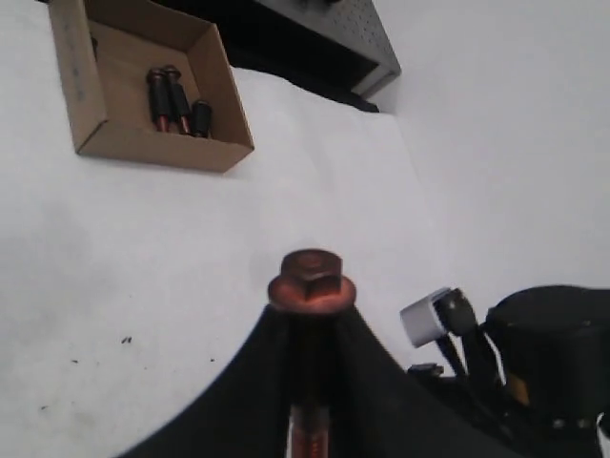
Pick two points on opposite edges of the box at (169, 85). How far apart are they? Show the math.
Real span ≈ 15.9 cm
Opposite edges: (63, 85), (235, 85)
Span in the image = 235 - 63 = 172 px
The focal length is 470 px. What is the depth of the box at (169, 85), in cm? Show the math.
Depth = focal length × real span / span in the image = 470 × 15.9 / 172 = 43.4 cm
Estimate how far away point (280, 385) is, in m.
0.082
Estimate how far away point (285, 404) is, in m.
0.090
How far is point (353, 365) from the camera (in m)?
0.086
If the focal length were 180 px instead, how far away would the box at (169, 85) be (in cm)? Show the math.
Depth = focal length × real span / span in the image = 180 × 15.9 / 172 = 16.6 cm
